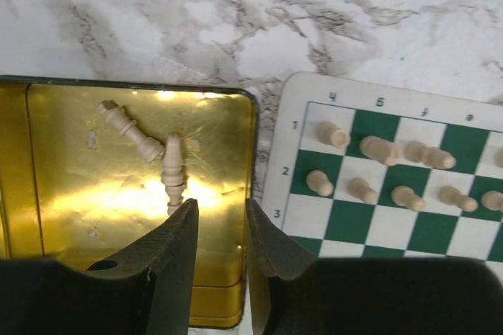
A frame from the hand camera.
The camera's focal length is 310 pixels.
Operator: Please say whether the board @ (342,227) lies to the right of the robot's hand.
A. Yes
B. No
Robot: A
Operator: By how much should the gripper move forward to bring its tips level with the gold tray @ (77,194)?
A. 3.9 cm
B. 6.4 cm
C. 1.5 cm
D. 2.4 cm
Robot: B
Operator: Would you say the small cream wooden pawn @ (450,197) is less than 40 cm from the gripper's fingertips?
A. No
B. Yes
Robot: B
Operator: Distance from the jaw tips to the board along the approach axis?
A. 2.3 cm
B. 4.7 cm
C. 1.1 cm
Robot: B
